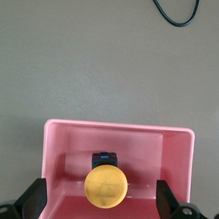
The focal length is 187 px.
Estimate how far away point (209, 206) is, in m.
0.255
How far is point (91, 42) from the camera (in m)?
0.245
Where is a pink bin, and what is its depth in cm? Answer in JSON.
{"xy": [177, 144], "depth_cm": 21.0}
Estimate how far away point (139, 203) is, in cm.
23.9
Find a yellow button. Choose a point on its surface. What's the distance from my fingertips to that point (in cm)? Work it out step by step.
Where the fingertips would meet: pixel (103, 184), depth: about 16.4 cm
Yellow button: pixel (105, 187), depth: about 16.4 cm
Forward = object depth - fingertip depth = 16.4 - 16.4 = 0.0 cm
Right of the fingertips: about 0.2 cm
Down from the fingertips: about 0.3 cm
Total distance = sqrt(forward^2 + right^2 + down^2) = sqrt(0.0^2 + 0.2^2 + 0.3^2) = 0.4 cm
